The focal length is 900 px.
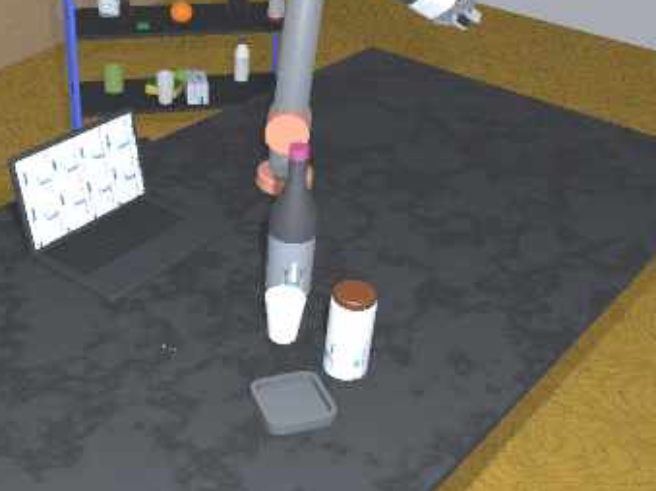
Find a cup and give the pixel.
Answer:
(283, 312)

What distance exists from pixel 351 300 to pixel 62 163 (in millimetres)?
622

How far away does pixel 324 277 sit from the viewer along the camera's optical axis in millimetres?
1625

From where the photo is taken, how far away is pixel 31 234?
5.128 feet

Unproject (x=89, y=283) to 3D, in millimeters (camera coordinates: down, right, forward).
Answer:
(64, -408, 1521)

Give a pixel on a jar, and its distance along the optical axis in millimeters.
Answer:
(349, 329), 1332 millimeters

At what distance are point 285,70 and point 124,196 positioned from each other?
39.3cm

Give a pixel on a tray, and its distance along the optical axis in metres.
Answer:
[293, 403], 1.332 metres

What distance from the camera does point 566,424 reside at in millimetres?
2761

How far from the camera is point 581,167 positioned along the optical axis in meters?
2.09

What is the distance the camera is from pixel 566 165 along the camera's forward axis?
6.865 feet

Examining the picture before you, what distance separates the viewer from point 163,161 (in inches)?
76.58

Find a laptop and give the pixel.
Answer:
(101,209)

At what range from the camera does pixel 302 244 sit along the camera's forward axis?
143.4cm

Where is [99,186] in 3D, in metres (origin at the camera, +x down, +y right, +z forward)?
(-0.112, -0.430, 1.678)

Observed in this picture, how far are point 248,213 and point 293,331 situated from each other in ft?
1.36

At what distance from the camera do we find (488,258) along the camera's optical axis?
173.1 centimetres
